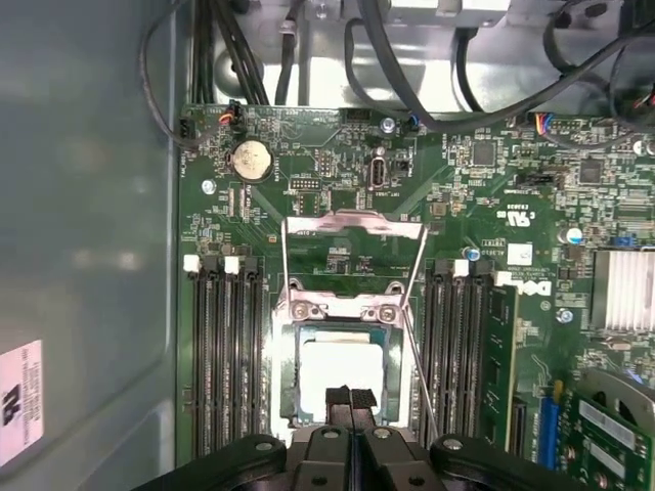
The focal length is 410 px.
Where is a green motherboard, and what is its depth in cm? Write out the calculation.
Position in the image: (508, 204)
Edge pixels: (179, 285), (592, 287)
Span in pixels = √((592 - 179)² + (287 - 285)²) = 413 px
True span ≈ 22.9 cm
Depth = focal length · true span / span in pixels = 410 · 22.9 / 413 = 22.7 cm
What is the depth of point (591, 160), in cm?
21.8
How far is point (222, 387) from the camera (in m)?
0.226
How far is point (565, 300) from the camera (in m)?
0.223
